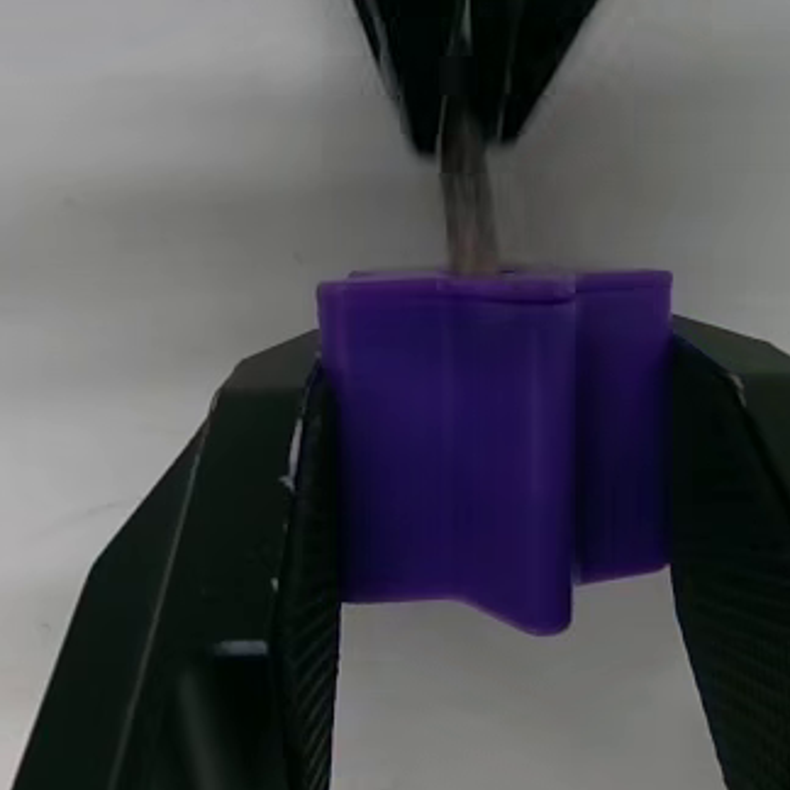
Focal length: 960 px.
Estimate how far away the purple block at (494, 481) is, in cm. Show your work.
Real size ≈ 2.9 cm
Edge pixels: (494, 279), (494, 613)
Size in the image = 613 - 279 = 334 px
Distance from the camera = focal length · real size / size in the image = 960 · 2.9 / 334 = 8.3 cm
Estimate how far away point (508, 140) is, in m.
0.100
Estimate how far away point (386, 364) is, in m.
0.083
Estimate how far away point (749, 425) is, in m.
0.070
